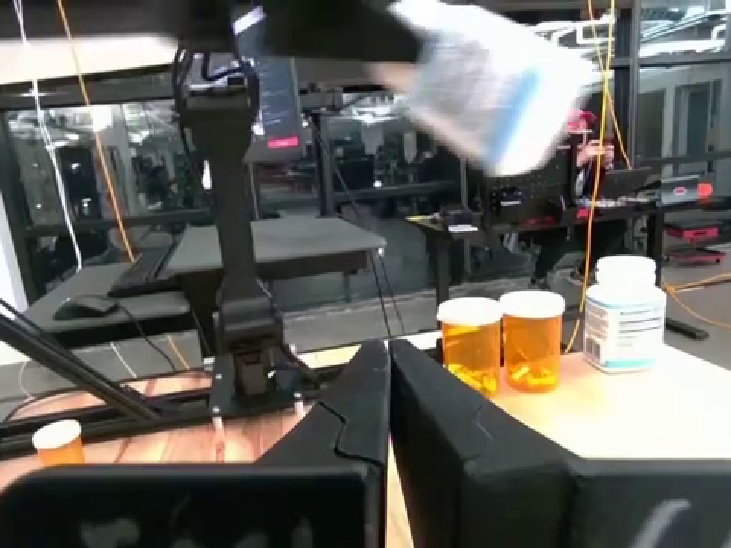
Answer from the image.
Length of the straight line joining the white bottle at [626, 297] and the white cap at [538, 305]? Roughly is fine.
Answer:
6 centimetres.
